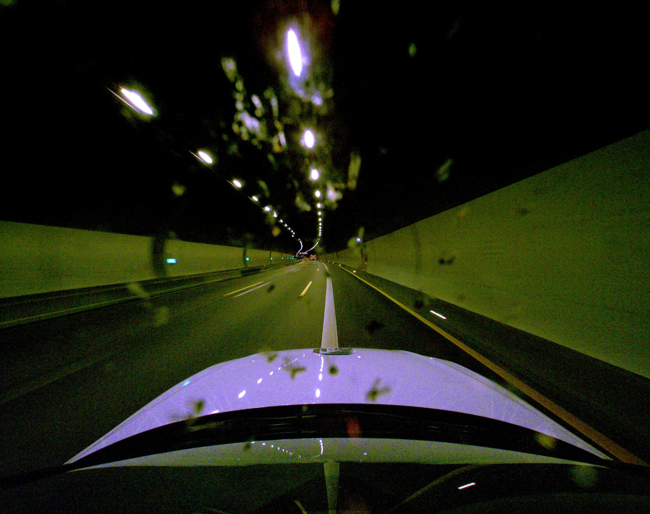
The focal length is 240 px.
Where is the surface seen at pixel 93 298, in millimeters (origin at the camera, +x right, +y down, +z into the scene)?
(-7353, 1323, 7568)

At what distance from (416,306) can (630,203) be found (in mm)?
4833

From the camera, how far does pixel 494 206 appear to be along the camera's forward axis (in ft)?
18.8

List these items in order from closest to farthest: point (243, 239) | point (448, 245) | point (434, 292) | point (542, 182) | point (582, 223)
point (582, 223)
point (542, 182)
point (448, 245)
point (434, 292)
point (243, 239)

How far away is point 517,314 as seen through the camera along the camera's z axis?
506cm

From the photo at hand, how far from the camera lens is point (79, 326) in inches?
218

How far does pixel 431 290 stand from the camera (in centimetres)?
935

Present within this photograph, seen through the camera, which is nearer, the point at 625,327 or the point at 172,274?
the point at 625,327

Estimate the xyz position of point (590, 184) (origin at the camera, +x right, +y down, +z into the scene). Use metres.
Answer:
(3.92, -1.06, 3.66)

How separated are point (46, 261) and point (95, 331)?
987 cm

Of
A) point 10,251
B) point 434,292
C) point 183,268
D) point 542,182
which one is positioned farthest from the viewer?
point 183,268

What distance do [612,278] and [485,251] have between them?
9.39ft

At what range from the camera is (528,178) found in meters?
4.62

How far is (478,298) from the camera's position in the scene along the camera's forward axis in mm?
6448

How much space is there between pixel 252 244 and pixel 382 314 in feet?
121

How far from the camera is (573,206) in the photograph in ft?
13.0

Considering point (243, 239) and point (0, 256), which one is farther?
point (243, 239)

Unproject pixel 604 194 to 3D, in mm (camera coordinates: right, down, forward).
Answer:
(3963, -874, 3506)

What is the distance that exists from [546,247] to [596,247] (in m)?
0.85

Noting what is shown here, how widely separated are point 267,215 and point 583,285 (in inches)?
1261

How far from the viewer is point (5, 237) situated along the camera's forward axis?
9.60 meters

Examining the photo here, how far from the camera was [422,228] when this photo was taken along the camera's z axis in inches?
400

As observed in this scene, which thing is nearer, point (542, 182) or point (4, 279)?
point (542, 182)
